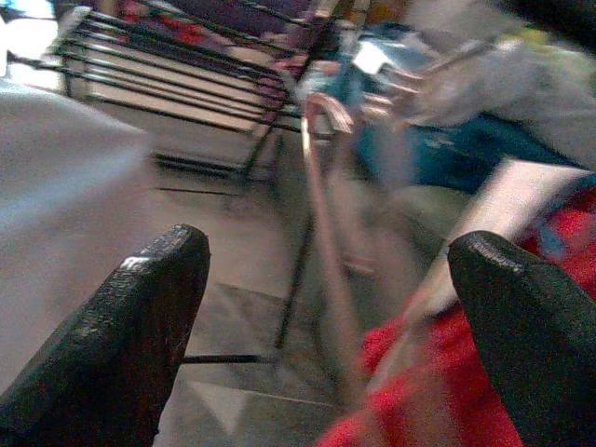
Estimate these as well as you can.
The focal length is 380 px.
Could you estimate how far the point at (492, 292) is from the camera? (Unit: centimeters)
Roughly 8.2 cm.
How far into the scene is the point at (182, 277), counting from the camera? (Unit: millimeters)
Somewhere near 82 mm.
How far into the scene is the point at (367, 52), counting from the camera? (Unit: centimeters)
Close to 97.2 cm.
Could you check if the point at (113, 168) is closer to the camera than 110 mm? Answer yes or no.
No.
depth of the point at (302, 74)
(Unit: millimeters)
Somewhere near 985 mm.
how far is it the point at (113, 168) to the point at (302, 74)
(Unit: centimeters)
Straight line: 85.5 cm.
